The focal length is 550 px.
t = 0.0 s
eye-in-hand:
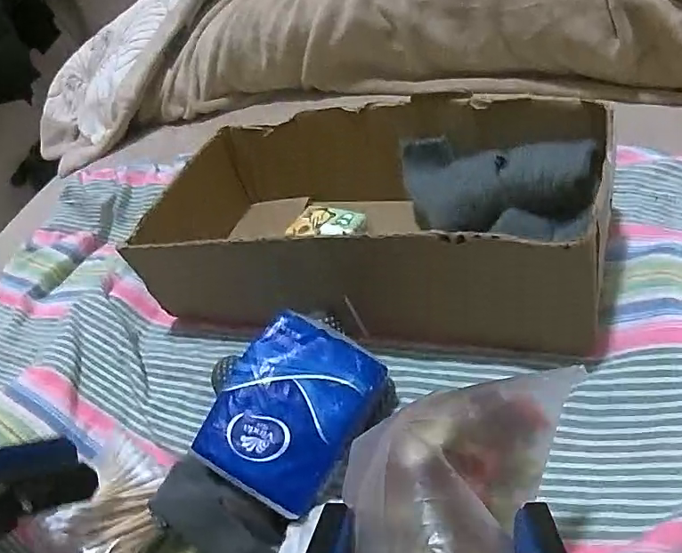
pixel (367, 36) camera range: 52.5 cm
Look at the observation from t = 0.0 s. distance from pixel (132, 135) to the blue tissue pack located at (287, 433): 69.2 cm
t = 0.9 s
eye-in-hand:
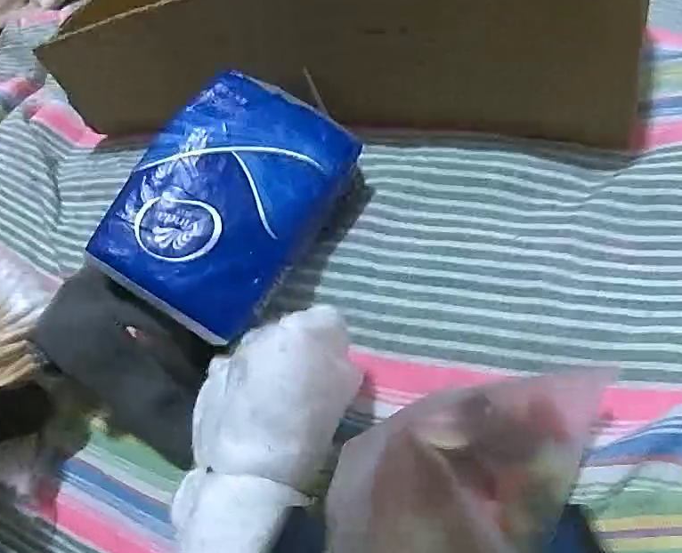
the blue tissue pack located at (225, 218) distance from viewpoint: 15.5 cm
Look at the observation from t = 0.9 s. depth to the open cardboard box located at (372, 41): 16.5 cm
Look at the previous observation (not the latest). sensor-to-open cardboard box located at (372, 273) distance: 23.0 cm
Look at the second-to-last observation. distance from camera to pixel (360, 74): 56.4 cm
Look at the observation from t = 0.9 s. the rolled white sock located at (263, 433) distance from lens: 12.5 cm
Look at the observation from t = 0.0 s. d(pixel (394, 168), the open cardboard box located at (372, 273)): 12.5 cm
